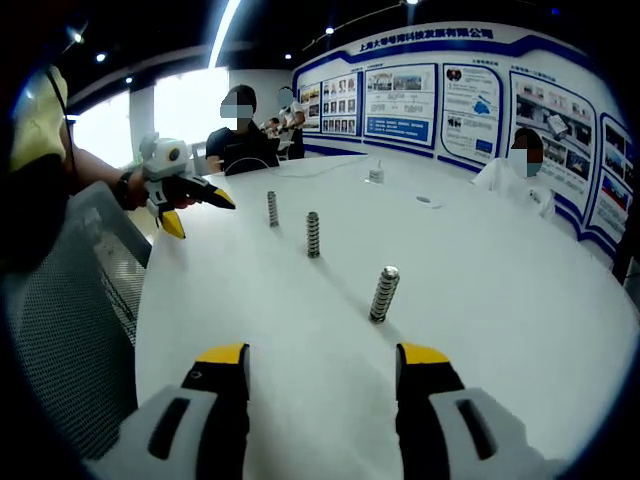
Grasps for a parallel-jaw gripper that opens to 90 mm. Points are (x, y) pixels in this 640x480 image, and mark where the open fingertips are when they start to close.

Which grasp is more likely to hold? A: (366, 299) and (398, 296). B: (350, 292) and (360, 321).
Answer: A

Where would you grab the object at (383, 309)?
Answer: [[363, 293], [403, 304]]

